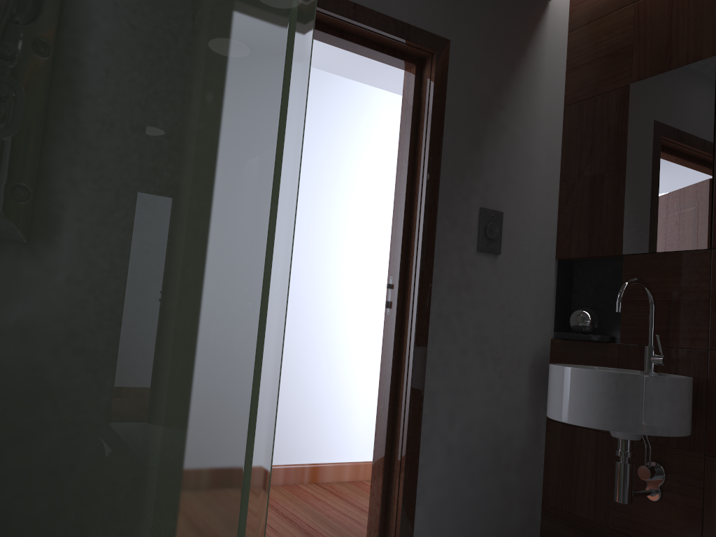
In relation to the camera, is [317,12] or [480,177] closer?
[317,12]

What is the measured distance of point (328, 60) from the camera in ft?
12.0

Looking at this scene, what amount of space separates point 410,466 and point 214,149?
1440 millimetres

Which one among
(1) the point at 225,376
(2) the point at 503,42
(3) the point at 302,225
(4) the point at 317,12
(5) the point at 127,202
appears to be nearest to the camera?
(5) the point at 127,202

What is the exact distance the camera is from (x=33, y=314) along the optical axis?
0.88 meters

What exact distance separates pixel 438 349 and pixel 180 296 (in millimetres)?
1338

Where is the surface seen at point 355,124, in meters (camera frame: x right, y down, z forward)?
(-0.02, -0.90, 3.90)

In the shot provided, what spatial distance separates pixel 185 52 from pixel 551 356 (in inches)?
75.4

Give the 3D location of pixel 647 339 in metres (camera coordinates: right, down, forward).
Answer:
(0.98, 0.24, 2.10)

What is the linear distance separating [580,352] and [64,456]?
6.28 ft

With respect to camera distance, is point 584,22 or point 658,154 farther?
point 584,22

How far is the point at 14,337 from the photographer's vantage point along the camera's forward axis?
87 cm

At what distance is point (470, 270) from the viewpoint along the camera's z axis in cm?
227

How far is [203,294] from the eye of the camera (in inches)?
39.7

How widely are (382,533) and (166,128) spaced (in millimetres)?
1647

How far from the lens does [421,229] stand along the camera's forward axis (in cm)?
217

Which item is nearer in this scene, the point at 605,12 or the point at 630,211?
the point at 630,211

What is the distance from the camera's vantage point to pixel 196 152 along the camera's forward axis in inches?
39.8

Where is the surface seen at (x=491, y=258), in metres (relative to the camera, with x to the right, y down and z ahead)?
(0.50, -0.04, 2.32)

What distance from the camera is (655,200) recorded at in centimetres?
214

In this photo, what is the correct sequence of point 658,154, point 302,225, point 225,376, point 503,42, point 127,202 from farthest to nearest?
point 302,225 → point 503,42 → point 658,154 → point 225,376 → point 127,202

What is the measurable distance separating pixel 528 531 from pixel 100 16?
2242 millimetres

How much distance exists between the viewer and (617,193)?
7.49 feet
